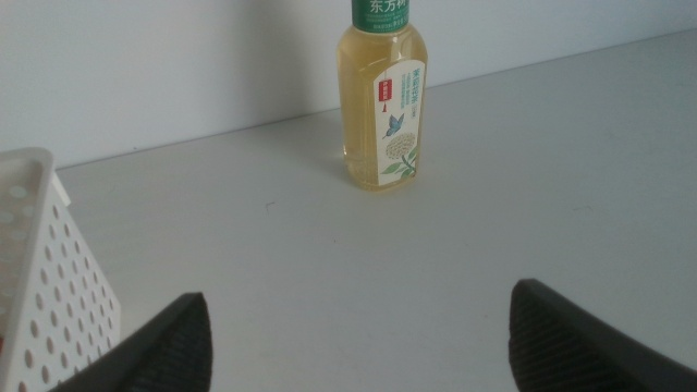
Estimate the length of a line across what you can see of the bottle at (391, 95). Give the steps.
True size ≈ 6.4 cm
Opposite edges: (340, 95), (423, 95)
Size in the image = 423 − 340 = 83 px
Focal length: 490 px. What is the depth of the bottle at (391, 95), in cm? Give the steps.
Distance = focal length × true size ÷ size in the image = 490 × 6.4 ÷ 83 = 37.8 cm
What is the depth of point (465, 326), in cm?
34.5
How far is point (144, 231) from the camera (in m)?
0.425
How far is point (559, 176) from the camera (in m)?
0.447
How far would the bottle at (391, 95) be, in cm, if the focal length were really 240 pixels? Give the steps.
Distance = focal length × true size ÷ size in the image = 240 × 6.4 ÷ 83 = 18.5 cm
